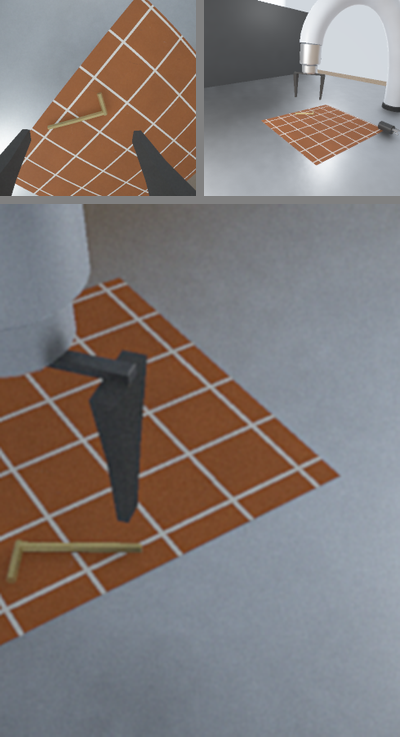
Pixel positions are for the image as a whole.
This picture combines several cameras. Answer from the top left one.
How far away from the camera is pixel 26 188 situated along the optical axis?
0.806 feet

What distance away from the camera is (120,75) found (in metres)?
0.19

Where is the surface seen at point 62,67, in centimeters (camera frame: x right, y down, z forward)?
(-3.6, -3.2, 18.0)

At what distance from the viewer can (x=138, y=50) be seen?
180mm

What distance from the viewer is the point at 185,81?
19.9 centimetres

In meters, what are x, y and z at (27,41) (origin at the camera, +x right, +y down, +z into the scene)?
(-0.071, -0.057, 0.166)

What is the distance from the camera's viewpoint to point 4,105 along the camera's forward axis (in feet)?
0.62

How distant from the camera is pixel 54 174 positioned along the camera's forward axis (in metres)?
0.23

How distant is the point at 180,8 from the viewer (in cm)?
16.6

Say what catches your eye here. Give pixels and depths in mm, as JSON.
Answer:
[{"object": "hex key", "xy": [84, 117], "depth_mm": 199}]

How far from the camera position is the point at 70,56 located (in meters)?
0.18
